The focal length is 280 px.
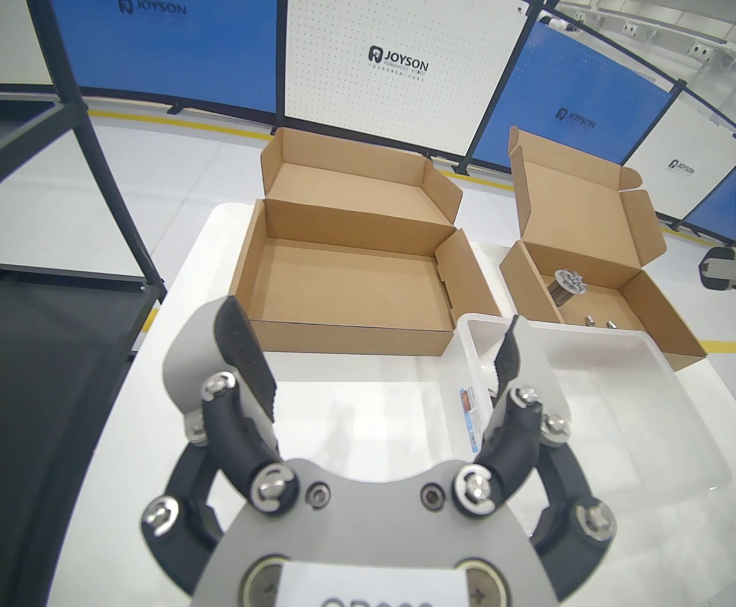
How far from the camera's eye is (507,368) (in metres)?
0.100

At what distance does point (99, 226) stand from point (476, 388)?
1.549 meters

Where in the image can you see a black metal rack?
(61, 383)

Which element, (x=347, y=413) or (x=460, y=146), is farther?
(x=460, y=146)

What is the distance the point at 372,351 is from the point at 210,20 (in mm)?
2059

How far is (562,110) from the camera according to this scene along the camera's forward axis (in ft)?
6.346

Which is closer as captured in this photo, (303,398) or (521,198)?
(303,398)

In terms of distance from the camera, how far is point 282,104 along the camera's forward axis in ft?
5.507

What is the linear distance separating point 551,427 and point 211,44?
2.216 metres

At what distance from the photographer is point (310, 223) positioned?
16.80 inches

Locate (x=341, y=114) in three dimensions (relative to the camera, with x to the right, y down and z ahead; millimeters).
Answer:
(-170, -1257, 1773)

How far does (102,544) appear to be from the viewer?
19.3 centimetres

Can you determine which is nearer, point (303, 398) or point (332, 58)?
point (303, 398)

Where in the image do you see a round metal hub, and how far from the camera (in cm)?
[567, 284], 45.6 cm

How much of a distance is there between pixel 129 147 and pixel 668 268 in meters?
4.017

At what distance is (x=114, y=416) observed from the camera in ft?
0.823

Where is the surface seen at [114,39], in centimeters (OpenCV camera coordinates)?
(-142.5, -149.1, 134.6)

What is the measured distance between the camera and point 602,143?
2.145 m

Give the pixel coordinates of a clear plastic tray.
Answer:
(650,343)

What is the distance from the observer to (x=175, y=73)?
151.9 centimetres
